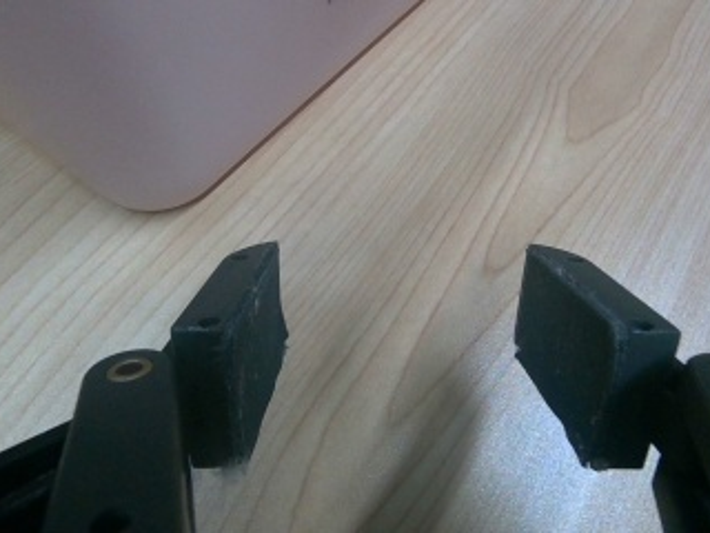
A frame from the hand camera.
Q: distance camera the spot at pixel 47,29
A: 0.092 metres.
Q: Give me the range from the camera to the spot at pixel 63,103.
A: 0.111 metres.
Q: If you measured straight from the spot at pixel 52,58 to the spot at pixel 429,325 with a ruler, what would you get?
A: 0.105 metres.
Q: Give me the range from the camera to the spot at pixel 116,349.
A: 0.124 metres.
